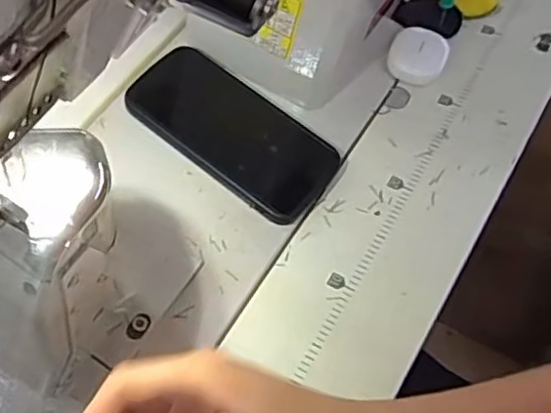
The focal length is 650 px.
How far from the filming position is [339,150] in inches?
20.61

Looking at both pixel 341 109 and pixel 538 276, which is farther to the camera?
pixel 538 276

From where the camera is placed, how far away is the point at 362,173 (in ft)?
1.696

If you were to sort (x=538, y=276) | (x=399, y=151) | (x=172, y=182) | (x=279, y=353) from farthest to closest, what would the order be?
(x=538, y=276) > (x=399, y=151) > (x=172, y=182) > (x=279, y=353)

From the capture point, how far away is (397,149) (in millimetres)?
534

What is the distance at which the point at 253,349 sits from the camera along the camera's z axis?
436mm

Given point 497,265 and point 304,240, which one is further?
point 497,265

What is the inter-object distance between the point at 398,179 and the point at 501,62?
0.165 m

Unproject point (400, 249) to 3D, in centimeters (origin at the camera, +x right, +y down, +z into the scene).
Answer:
(8.9, 3.1, 48.6)

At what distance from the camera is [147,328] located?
16.56 inches

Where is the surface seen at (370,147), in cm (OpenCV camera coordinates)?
(7.4, -4.7, 53.1)

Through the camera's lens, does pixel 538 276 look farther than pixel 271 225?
Yes

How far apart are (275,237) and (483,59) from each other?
26.2 cm

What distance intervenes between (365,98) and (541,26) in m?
0.185

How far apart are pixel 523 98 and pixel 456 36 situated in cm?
8.4

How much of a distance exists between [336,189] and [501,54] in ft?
0.705

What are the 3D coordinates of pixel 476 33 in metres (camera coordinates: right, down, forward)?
(0.177, -0.155, 0.611)

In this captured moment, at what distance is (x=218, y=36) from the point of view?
0.524 meters

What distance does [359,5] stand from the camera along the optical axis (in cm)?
58.7

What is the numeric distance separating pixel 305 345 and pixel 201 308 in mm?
74

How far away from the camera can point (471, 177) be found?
521 mm

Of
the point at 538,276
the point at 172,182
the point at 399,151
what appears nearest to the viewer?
the point at 172,182

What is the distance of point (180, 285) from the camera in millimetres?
445
